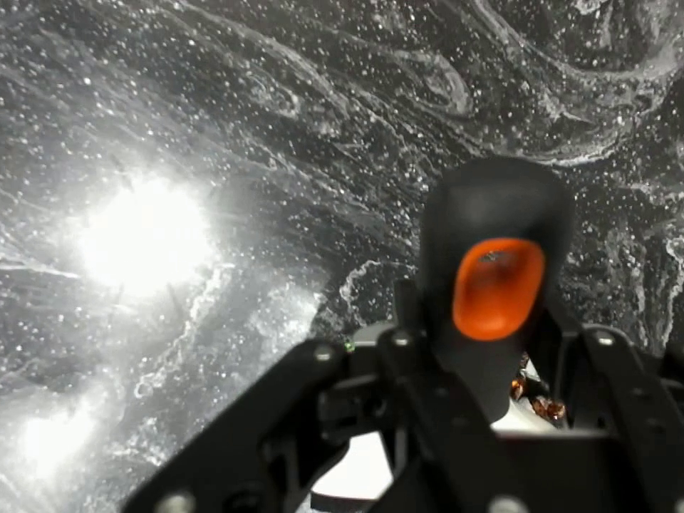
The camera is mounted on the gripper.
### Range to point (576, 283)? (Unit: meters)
That's 0.305 m.

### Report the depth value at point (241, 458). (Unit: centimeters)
I'd say 8.9 cm.

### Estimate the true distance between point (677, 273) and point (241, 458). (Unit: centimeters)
They're about 30.9 cm apart.

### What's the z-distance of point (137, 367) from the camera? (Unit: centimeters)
The depth is 31.0 cm.

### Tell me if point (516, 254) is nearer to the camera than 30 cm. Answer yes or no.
Yes.

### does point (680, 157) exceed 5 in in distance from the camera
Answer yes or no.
Yes.

